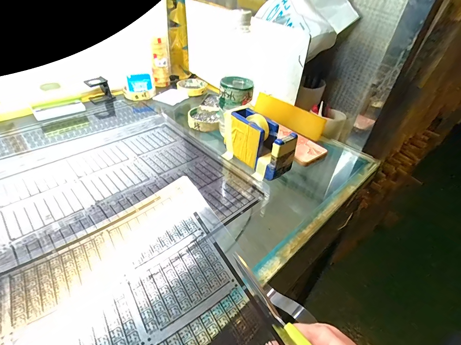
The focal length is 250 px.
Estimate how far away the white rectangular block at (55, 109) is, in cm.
54.6
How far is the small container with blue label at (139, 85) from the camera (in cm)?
64.2
